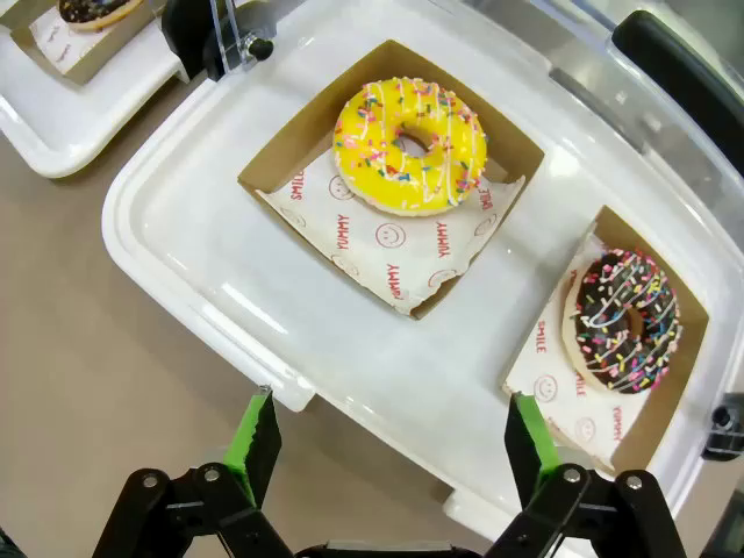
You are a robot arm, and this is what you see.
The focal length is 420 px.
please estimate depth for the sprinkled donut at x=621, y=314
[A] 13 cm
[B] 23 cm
B
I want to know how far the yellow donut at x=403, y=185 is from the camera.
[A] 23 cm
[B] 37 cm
A
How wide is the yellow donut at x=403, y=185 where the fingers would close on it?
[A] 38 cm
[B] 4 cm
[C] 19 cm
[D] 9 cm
D
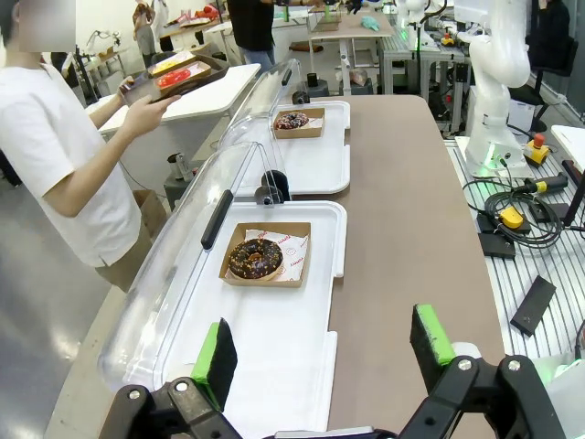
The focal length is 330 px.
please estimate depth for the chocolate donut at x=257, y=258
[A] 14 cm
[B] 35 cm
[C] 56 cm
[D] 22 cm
C
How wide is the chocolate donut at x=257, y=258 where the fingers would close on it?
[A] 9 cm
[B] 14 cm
A
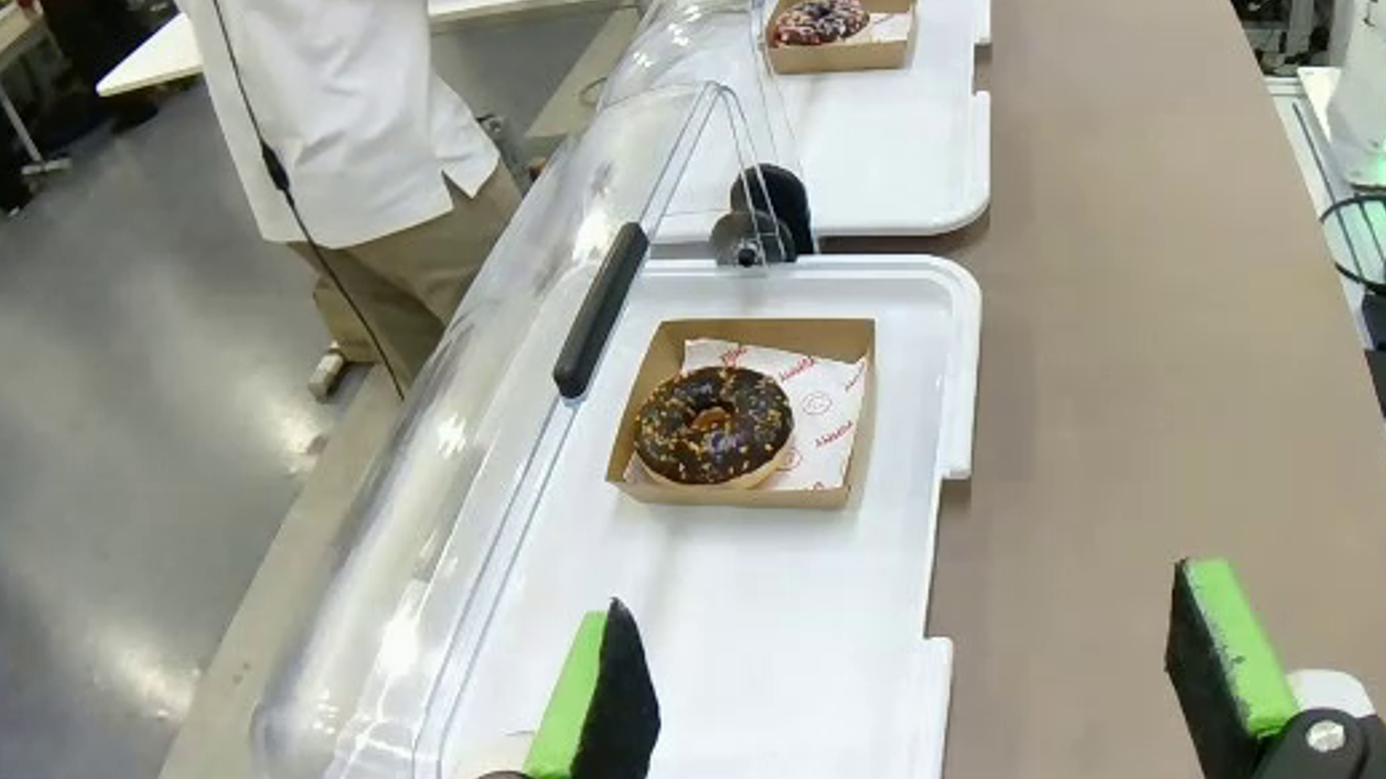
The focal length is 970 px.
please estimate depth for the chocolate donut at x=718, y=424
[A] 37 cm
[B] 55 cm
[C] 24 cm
B
